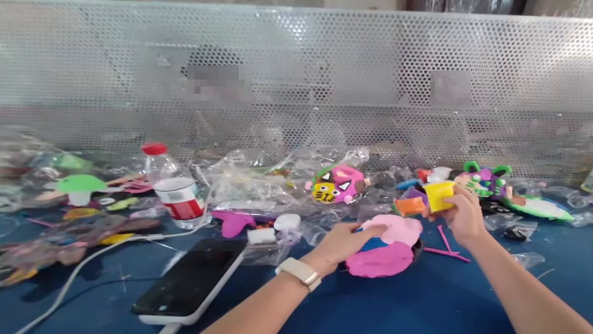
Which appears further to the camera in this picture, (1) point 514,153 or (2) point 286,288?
(1) point 514,153

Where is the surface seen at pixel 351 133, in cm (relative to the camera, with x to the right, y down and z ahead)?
(23.4, -18.8, 119.4)

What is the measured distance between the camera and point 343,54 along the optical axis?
1130 millimetres

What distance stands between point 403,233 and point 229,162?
1.528ft

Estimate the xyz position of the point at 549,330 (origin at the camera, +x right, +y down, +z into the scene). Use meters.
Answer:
(0.279, 0.244, 0.224)

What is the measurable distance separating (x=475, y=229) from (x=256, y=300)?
0.323m

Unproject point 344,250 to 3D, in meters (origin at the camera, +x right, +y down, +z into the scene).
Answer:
(0.068, 0.165, 0.400)

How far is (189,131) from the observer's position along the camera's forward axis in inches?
51.13

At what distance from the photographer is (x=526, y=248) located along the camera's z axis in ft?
1.391

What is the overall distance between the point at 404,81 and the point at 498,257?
107.4cm

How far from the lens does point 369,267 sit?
385 millimetres

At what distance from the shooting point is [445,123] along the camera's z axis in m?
1.104

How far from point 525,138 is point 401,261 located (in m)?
1.027

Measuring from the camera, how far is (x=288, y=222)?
59.7 centimetres

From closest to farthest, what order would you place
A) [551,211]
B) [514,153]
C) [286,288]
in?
[286,288] → [551,211] → [514,153]

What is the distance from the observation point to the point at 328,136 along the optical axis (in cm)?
125.0

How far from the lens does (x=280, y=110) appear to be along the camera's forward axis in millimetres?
1372

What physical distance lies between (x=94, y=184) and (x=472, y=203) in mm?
902

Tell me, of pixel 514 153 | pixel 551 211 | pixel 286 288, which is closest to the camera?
pixel 286 288

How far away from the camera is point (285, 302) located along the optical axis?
0.346 m

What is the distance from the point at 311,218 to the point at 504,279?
0.409 meters
